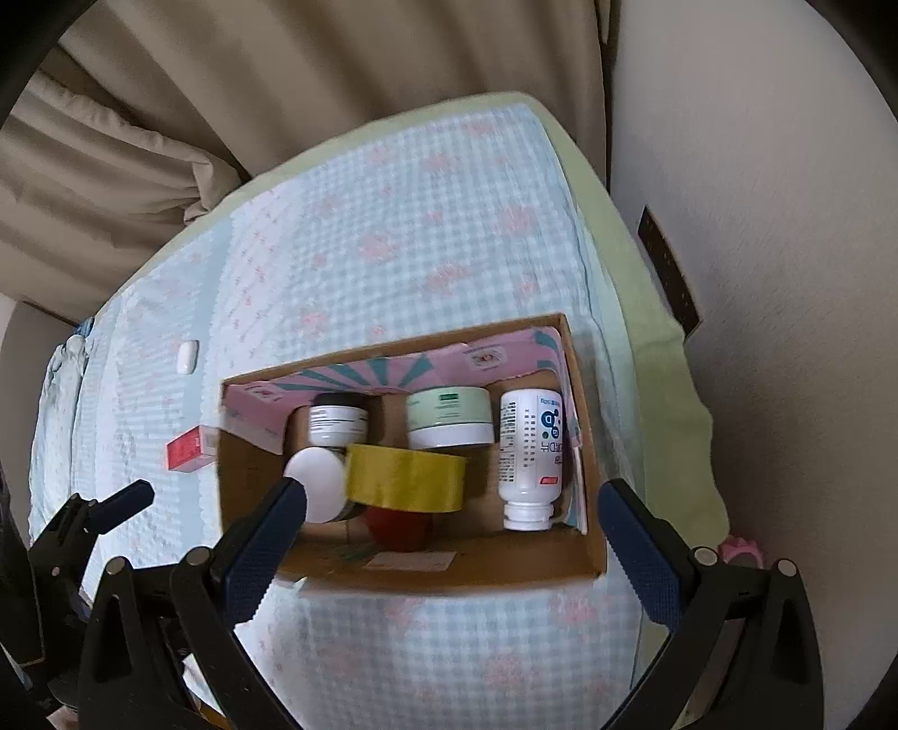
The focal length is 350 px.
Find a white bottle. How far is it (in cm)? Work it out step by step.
Pixel: (531, 429)
Edges: (500, 459), (562, 460)
Apparent size = √((562 - 500)² + (460 - 459)²) = 62 px
Physical size ≈ 4.6 cm
Depth = focal length · physical size / apparent size = 350 · 4.6 / 62 = 26.0 cm
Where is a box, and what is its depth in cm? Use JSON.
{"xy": [491, 556], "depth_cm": 22.4}
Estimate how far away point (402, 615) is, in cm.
27.1
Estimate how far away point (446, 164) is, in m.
0.404
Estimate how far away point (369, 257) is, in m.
0.393
